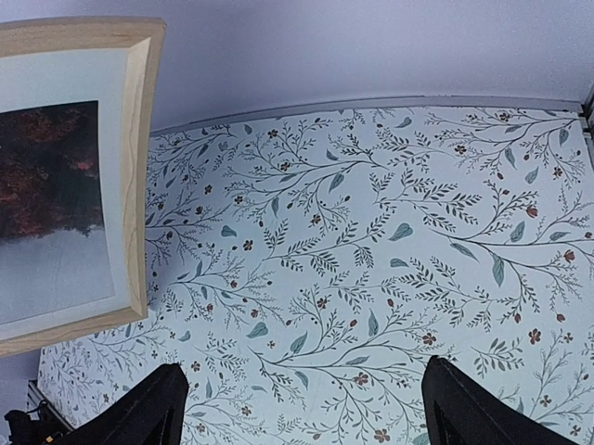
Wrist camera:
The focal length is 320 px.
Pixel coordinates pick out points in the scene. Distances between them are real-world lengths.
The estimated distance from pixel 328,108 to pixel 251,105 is 14.6 cm.
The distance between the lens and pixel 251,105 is 54.8 cm.
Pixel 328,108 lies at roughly 49.4 cm from the camera.
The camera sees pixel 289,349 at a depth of 37.9 cm.
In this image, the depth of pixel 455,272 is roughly 33.6 cm.
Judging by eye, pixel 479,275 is 32.2 cm from the camera.
